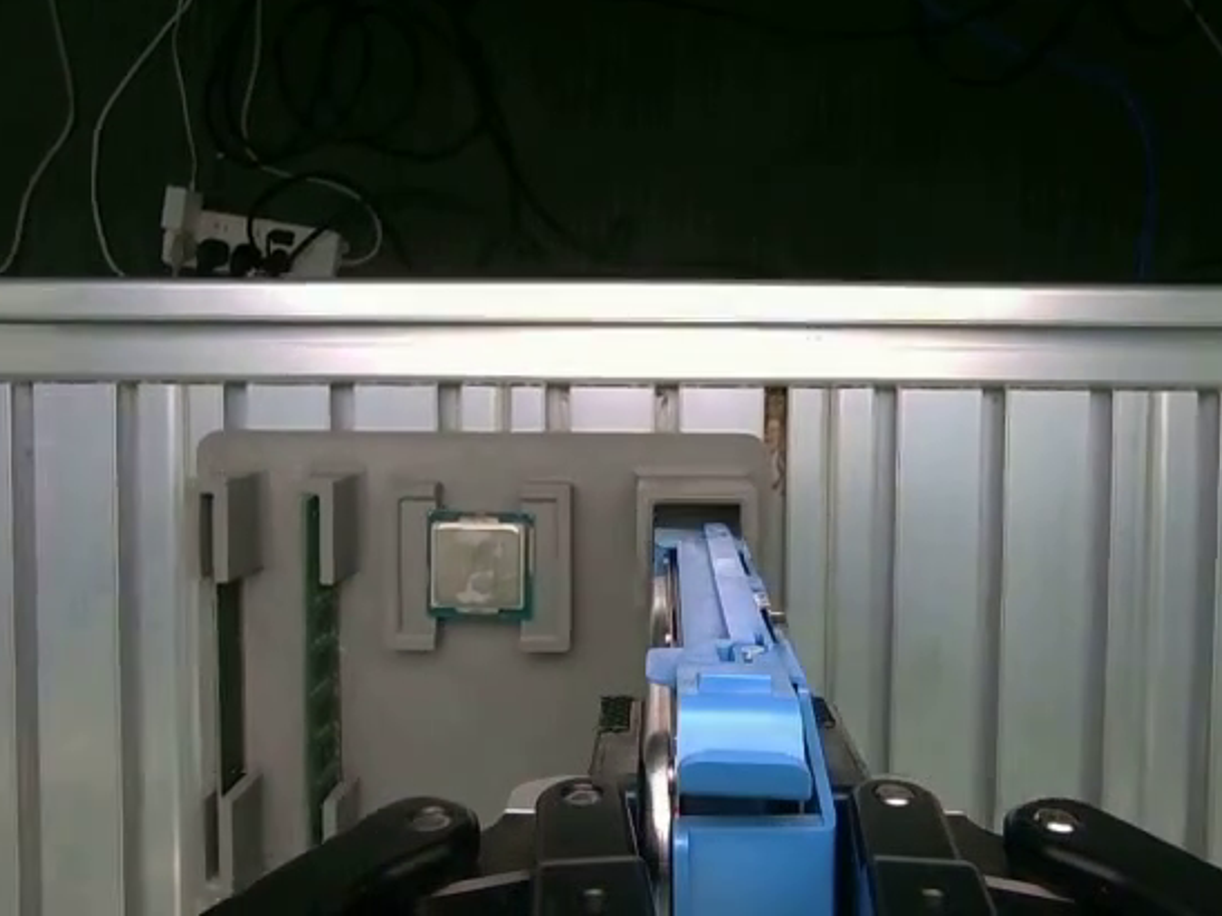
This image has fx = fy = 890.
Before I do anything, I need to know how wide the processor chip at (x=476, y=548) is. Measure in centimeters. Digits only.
3.5
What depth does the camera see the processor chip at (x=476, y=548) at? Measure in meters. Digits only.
0.304
